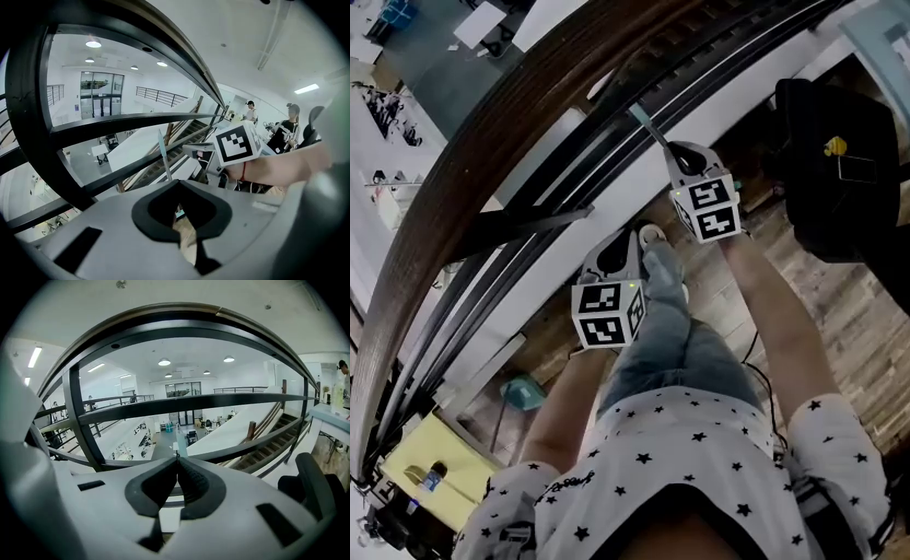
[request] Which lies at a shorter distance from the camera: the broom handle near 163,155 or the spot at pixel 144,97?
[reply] the broom handle near 163,155
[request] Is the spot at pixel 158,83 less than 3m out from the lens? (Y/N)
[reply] N
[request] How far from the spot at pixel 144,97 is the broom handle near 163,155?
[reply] around 6.22m
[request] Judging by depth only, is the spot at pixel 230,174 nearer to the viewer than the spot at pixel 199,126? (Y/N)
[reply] Y
